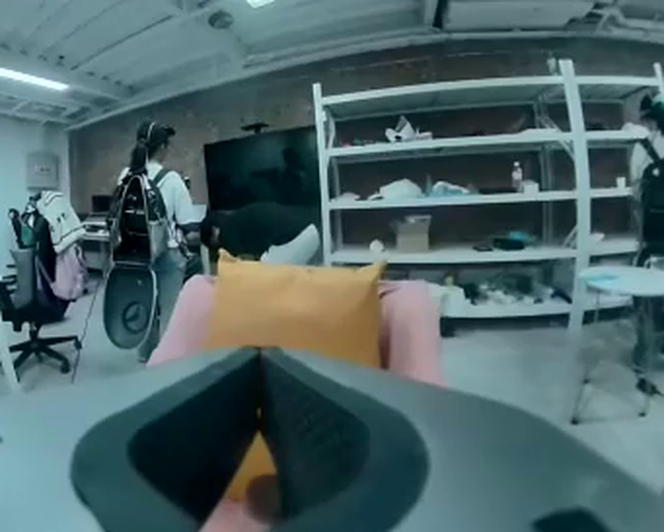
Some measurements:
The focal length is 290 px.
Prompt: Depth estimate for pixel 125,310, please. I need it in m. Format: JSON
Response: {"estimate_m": 1.283}

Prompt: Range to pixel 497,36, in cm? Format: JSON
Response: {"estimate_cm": 213.0}

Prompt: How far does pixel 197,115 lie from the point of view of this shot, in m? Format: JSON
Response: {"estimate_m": 2.943}

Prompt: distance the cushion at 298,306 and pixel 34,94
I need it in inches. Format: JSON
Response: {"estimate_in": 178.2}

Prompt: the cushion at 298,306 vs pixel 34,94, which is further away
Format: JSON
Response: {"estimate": "pixel 34,94"}

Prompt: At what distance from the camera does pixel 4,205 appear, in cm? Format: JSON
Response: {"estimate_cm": 265.1}

